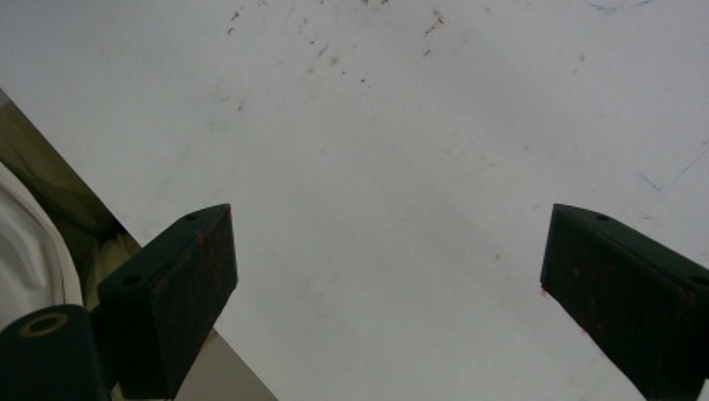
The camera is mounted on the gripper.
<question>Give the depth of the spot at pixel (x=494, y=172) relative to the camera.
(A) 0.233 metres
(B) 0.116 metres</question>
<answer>(A)</answer>
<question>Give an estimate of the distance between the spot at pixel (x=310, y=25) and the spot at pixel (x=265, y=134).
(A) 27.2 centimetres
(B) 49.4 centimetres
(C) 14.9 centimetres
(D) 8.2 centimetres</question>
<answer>(D)</answer>
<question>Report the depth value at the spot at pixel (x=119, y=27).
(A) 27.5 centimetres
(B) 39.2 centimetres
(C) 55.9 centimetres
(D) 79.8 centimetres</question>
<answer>(A)</answer>
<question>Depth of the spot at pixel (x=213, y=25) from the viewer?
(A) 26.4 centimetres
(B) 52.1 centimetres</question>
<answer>(A)</answer>
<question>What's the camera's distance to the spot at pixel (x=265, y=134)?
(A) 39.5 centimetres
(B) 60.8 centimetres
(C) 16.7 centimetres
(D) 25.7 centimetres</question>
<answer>(D)</answer>
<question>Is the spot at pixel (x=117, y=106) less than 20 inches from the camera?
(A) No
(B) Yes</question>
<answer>(B)</answer>
